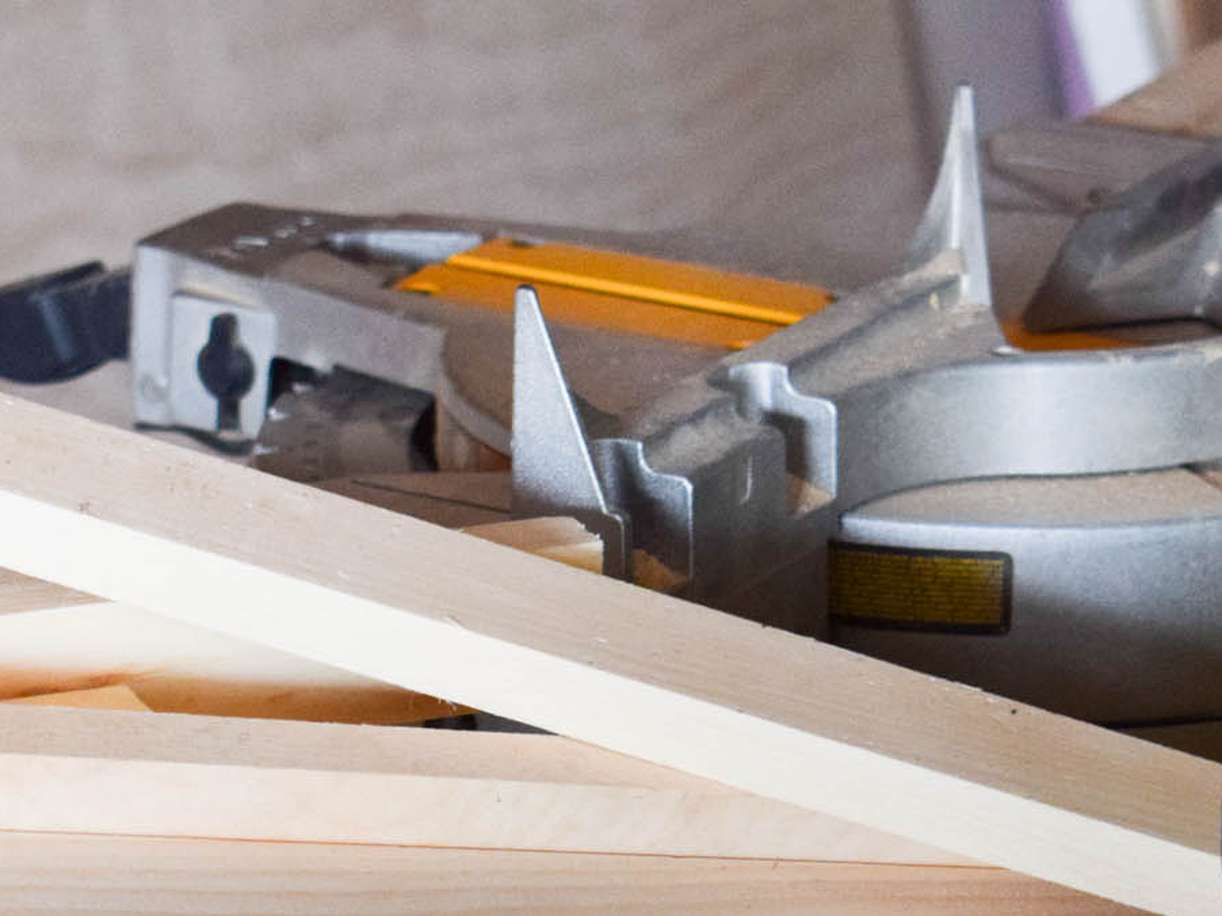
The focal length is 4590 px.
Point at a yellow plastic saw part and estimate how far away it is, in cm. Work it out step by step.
Pixel: (622, 292)
Edge pixels: (407, 277), (828, 304)
Size in pixels = √((828 - 407)² + (304 - 277)²) = 422 px
Actual size ≈ 11.3 cm
Distance from the camera = focal length × actual size / size in pixels = 4590 × 11.3 / 422 = 122.9 cm
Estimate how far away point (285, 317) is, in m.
1.239
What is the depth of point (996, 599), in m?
1.110
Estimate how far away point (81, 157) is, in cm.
166.8
